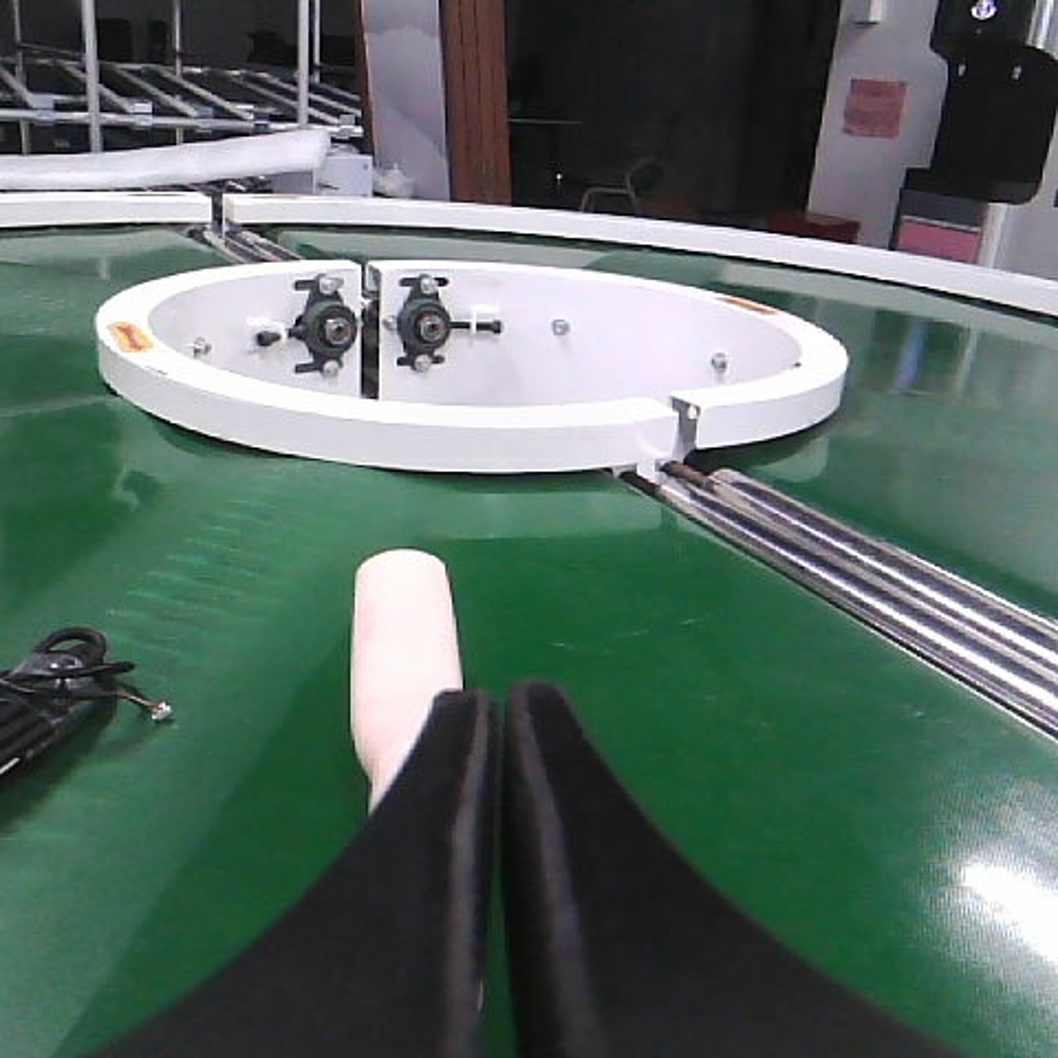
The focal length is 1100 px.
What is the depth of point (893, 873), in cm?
38.1
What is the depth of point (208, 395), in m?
0.717
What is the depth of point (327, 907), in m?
0.077
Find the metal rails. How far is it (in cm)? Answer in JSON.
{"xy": [935, 607], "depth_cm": 57.9}
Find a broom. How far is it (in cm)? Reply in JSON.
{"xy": [404, 640], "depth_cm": 39.5}
